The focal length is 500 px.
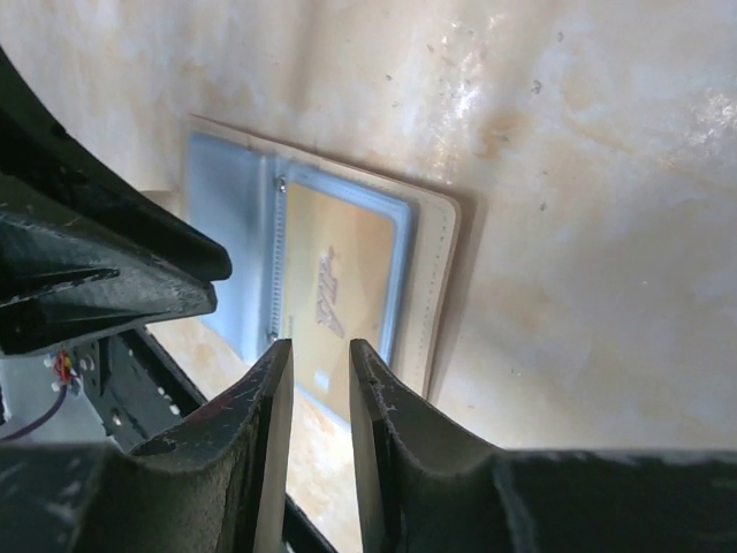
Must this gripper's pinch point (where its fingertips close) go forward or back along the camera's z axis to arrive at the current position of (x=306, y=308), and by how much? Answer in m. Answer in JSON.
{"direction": "forward", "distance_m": 0.052}

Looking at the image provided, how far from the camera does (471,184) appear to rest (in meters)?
0.148

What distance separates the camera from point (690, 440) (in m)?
0.126

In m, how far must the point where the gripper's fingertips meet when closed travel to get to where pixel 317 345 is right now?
0.055

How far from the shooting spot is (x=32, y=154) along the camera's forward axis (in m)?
0.172

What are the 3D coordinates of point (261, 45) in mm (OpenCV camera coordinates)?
(-42, -90, 191)

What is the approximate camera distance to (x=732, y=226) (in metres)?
0.111

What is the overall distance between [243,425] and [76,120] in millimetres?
330

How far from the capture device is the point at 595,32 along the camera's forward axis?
0.388 feet

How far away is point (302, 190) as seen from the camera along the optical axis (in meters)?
0.187

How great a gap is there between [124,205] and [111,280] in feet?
0.104

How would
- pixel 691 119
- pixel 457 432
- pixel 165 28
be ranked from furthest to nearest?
pixel 165 28 → pixel 691 119 → pixel 457 432

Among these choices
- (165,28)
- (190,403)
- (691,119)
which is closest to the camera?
(691,119)

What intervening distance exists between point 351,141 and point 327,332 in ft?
0.240

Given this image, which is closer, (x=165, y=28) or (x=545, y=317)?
(x=545, y=317)

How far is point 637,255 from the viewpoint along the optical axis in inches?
4.87

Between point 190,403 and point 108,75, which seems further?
point 190,403

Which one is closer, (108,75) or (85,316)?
(85,316)

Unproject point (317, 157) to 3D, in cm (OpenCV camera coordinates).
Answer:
(-1.9, -4.4, 18.2)

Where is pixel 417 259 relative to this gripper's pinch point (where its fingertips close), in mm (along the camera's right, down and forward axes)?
(29, -27, 11)

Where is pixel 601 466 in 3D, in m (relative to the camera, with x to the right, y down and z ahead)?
(0.015, 0.013, 0.034)

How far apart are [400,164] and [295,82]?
0.056 metres

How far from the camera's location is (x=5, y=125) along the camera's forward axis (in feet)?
0.545

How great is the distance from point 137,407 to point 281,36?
305 millimetres

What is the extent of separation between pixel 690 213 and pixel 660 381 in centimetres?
4.2

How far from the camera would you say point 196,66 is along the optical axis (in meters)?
0.221

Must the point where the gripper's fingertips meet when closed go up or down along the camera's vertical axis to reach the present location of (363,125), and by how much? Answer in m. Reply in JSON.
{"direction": "up", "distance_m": 0.072}
